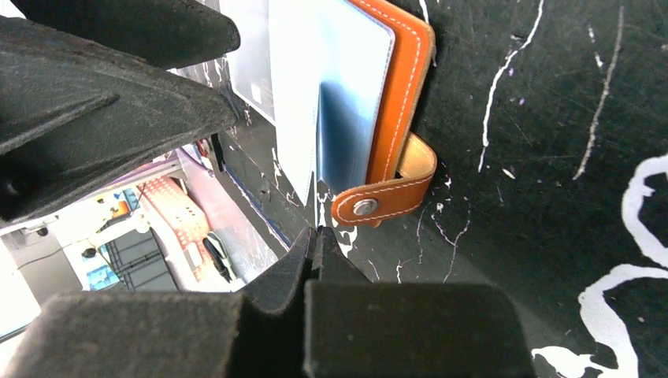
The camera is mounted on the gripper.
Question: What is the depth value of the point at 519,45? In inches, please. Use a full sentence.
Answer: Relative to the camera, the point at 519,45 sits at a depth of 3.5 inches.

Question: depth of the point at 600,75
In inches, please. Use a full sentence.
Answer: The point at 600,75 lies at roughly 3.1 inches from the camera.

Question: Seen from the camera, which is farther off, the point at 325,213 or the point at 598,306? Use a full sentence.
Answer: In this photo, of the point at 325,213 and the point at 598,306, the more distant one is the point at 325,213.

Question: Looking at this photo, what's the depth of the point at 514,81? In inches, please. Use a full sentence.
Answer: From where the picture was taken, the point at 514,81 is about 3.7 inches away.

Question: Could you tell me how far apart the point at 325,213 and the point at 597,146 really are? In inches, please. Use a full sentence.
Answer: The vector from the point at 325,213 to the point at 597,146 has a length of 6.6 inches.

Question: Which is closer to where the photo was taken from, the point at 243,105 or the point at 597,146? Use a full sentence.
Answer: The point at 243,105 and the point at 597,146 differ in depth, and the closer of them is the point at 597,146.

